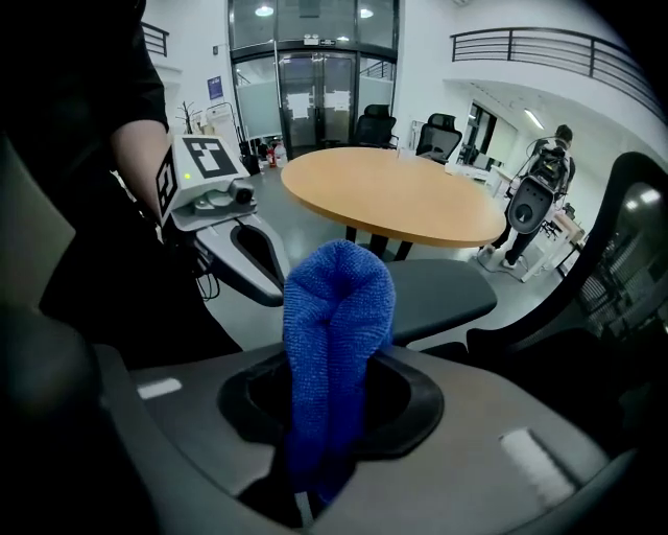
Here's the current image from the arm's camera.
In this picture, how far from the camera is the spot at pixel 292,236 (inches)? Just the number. 59.1
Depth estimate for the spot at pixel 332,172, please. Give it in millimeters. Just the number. 556
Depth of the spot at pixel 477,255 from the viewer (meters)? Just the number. 1.315
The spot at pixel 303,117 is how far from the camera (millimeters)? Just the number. 2761
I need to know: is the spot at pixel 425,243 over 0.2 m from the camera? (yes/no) Yes.
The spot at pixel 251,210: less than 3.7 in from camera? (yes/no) No.
